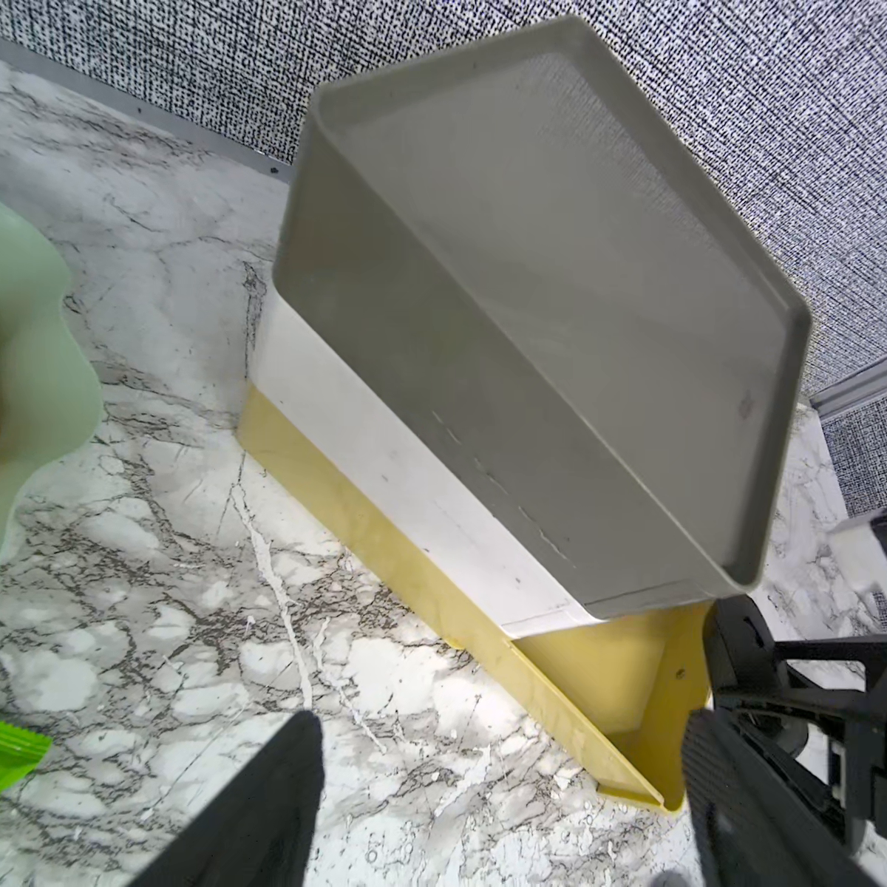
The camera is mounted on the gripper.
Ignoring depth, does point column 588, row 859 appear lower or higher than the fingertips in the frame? Lower.
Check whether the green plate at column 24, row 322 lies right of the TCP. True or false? False.
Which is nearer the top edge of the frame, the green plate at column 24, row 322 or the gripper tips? The green plate at column 24, row 322.
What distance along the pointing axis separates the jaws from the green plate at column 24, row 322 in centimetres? Approximately 16.0 centimetres.
